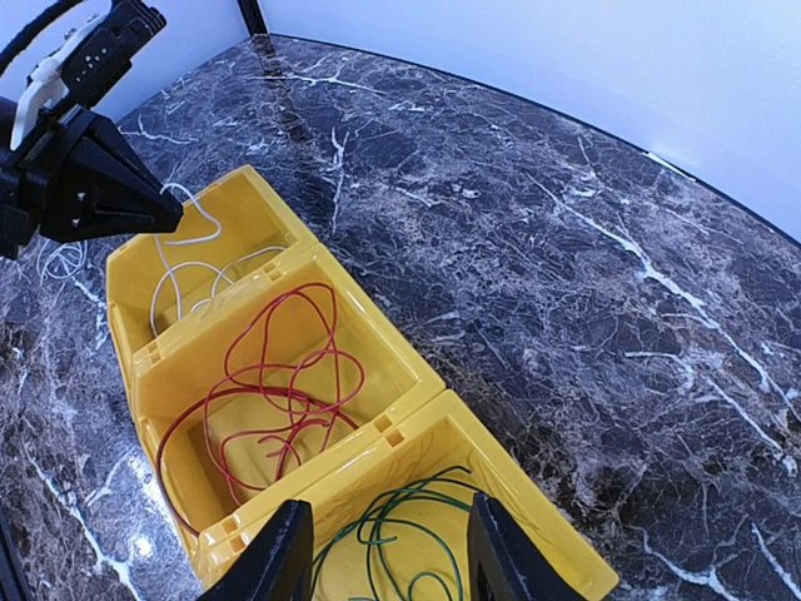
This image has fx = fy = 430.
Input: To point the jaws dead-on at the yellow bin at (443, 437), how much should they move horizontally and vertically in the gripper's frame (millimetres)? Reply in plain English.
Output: You'd move 26 mm right and 59 mm down.
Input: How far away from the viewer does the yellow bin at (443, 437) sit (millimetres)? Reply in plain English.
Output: I'd estimate 201 mm.
